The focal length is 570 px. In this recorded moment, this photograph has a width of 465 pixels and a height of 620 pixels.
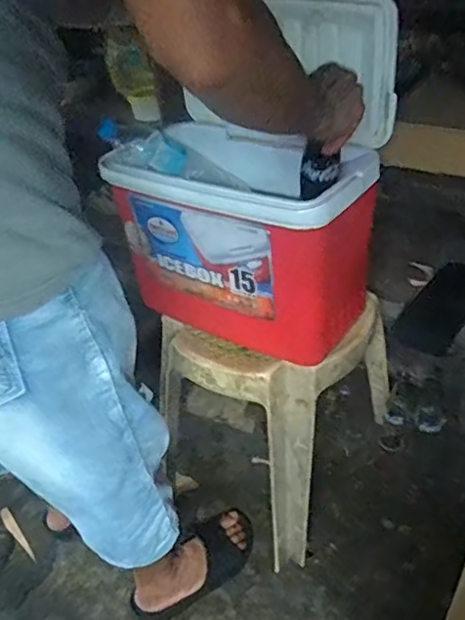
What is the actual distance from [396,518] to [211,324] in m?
0.553

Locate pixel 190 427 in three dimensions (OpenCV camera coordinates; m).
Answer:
(-0.091, 0.259, 1.263)

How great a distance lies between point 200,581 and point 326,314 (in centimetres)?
55.1

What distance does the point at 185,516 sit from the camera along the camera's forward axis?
44.47 inches

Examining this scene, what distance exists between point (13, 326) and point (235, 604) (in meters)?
0.764

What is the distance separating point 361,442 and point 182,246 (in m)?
0.643

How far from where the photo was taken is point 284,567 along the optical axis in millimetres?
1049

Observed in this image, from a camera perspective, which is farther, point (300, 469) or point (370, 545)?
point (370, 545)

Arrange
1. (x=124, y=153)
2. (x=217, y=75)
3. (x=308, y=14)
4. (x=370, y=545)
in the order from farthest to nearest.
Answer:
(x=370, y=545) > (x=124, y=153) > (x=308, y=14) > (x=217, y=75)

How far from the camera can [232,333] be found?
36.06 inches

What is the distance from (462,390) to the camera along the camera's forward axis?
1148 millimetres

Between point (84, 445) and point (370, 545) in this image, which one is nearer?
point (84, 445)

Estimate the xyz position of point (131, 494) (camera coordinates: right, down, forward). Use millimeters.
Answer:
(-115, 210, 655)

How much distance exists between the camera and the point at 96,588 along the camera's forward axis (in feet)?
3.455

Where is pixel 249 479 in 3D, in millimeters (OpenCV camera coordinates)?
(37, 364, 1227)

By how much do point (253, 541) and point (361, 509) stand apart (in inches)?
8.74

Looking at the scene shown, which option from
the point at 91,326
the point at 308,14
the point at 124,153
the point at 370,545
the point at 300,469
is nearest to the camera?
the point at 91,326

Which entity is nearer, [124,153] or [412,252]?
[124,153]

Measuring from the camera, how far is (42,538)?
45.32 inches

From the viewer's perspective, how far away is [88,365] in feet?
1.778

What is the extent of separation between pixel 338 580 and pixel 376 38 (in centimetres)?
88.2

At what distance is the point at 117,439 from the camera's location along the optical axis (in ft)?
1.993

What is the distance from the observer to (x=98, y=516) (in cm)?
64.8
